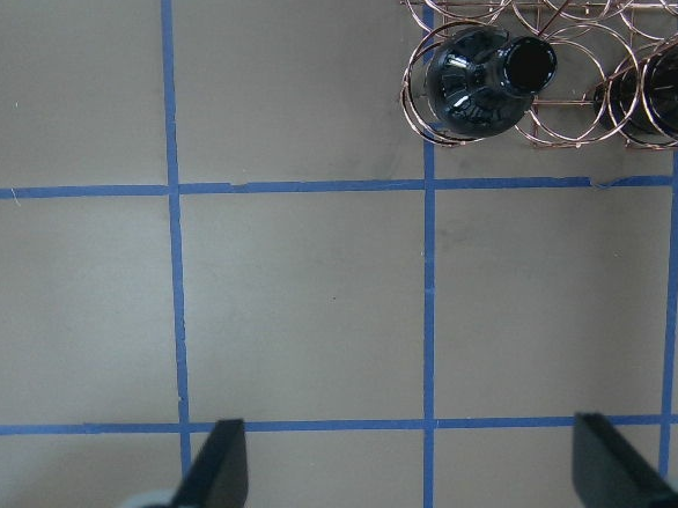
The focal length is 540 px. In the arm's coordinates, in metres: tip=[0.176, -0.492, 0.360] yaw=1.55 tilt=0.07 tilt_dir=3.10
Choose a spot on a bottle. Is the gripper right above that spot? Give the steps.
Bottle: pixel (464, 100)
Going straight down, the gripper lands at: (379, 274)
Gap right in the picture ≈ 0.053 m
Gap up in the picture ≈ 0.130 m
Picture right, in the arm's axes = (cos(yaw), sin(yaw)) = (cos(1.55), sin(1.55)) = (0.021, 1.000)
Picture up, in the arm's axes = (-sin(yaw), cos(yaw)) = (-1.000, 0.021)
Move = gap right × picture right + gap up × picture up = 0.053 × (0.021, 1.000) + 0.130 × (-1.000, 0.021) = (-0.129, 0.056) m
Goal = tip + move = (0.176, -0.492) + (-0.129, 0.056) = (0.047, -0.436) m
Length of the move = √((-0.129)² + 0.056²) = 0.141 m
Lined up (within 0.02 m)? 0.141 ≥ 0.02, so no
